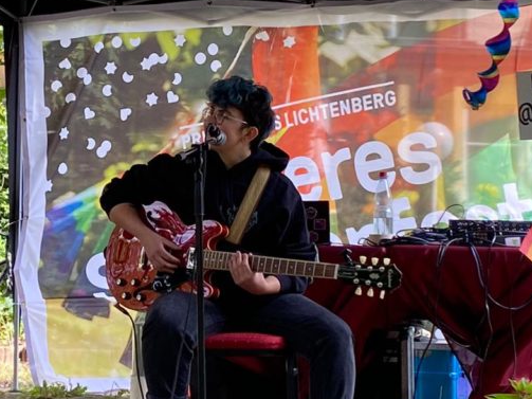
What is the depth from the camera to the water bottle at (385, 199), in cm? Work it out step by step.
Edge pixels: (383, 169), (383, 238)
Real span parallel to the image plane ≈ 39.5 cm
Span in pixels = 238 - 169 = 69 px
Focal length ≈ 1150 px
Distance from the camera = focal length × real span / span in pixels = 1150 × 39.5 / 69 = 658.3 cm
